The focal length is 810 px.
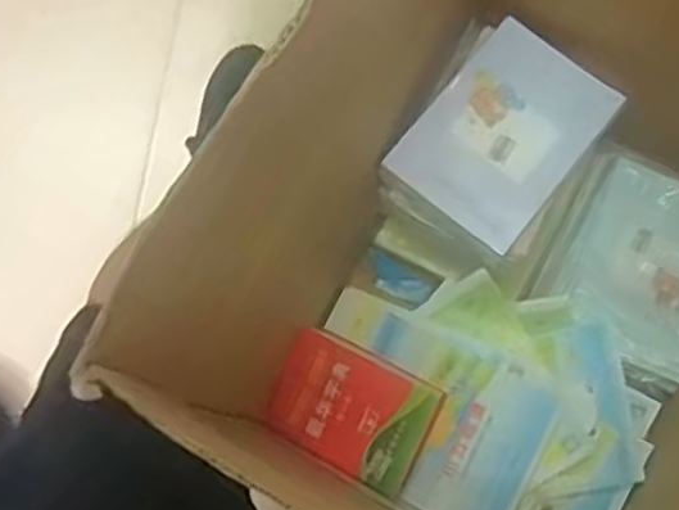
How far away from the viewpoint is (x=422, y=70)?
2.116 ft

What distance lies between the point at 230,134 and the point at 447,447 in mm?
420

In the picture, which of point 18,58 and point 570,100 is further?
point 18,58

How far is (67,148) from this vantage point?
43.93 inches

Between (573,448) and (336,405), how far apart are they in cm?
21.0

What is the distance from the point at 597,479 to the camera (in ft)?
2.231

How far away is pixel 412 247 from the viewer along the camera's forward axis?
741mm

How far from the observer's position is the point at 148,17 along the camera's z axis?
1.161 metres

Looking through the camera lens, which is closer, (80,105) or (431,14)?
(431,14)

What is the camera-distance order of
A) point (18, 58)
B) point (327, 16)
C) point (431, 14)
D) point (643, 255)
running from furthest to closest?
1. point (18, 58)
2. point (643, 255)
3. point (431, 14)
4. point (327, 16)

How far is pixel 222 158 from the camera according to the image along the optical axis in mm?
370

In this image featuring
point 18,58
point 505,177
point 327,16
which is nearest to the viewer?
point 327,16

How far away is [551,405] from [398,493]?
0.506 feet

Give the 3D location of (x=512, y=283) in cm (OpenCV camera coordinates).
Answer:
(15.6, 2.5, 70.5)

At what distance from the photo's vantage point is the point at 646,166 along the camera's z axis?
28.98 inches

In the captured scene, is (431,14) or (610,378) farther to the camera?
(610,378)

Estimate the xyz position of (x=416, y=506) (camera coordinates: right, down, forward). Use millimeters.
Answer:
(68, 220, 691)

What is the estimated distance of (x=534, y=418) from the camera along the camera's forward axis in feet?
2.261

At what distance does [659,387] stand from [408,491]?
243mm

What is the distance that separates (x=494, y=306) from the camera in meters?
0.706

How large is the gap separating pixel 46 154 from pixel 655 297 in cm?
78.5

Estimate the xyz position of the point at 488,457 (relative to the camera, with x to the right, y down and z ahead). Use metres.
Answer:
(0.131, 0.178, 0.689)

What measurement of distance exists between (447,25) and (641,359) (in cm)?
33.2
